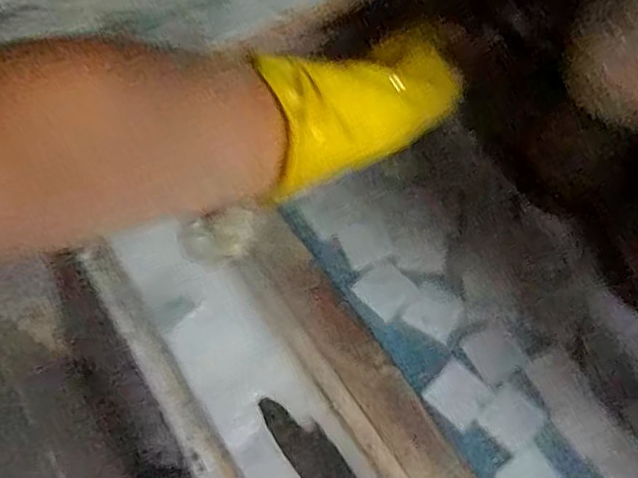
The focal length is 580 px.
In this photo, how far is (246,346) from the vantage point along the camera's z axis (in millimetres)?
536

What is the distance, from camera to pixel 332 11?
0.465 metres

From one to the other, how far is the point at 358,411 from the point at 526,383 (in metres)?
0.152

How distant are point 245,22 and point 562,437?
1.373 feet

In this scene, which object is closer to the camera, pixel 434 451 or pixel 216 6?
pixel 216 6

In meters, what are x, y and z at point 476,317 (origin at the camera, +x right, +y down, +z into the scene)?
(0.148, 0.074, 0.528)

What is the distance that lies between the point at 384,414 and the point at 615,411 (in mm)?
205

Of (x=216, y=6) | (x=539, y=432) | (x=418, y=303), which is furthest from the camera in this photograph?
(x=418, y=303)

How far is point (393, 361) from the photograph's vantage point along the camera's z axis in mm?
510

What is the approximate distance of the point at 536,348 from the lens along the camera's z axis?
0.509 meters

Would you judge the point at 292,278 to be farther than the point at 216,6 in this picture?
Yes

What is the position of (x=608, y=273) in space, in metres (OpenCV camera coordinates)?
(0.276, 0.033, 0.525)

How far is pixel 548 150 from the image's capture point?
55.9cm

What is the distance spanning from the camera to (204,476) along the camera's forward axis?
0.374 meters

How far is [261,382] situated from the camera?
52.4 cm

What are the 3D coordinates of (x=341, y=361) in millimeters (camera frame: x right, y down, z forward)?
(21, 112, 517)

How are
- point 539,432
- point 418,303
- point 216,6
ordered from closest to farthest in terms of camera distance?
point 216,6
point 539,432
point 418,303

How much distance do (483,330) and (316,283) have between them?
6.40 inches

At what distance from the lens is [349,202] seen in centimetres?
58.5

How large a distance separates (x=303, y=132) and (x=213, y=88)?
5.8cm

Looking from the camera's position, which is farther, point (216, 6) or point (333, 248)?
point (333, 248)

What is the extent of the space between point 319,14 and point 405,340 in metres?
0.279

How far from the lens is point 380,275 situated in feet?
1.806
